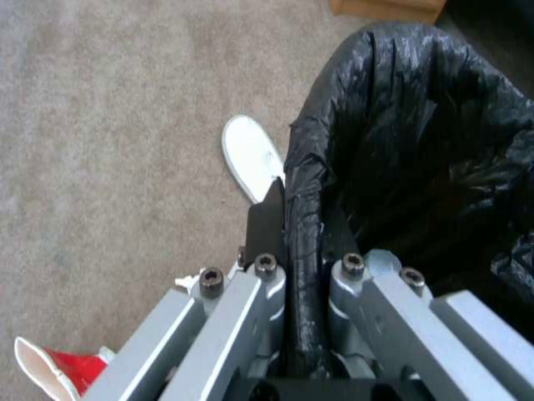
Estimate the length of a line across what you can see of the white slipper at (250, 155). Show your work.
Actual size ≈ 10.3 cm
Endpoints: (230, 171), (271, 141)
Apparent size = √((271 - 230)² + (171 - 141)²) = 51 px
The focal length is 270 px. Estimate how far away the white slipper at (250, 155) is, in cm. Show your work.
Depth = focal length · actual size / apparent size = 270 · 10.3 / 51 = 54.5 cm
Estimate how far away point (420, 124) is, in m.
0.150
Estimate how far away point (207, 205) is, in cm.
51.1
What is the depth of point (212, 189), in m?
0.527
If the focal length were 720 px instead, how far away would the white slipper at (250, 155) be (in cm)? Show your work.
Depth = focal length · actual size / apparent size = 720 · 10.3 / 51 = 145.4 cm
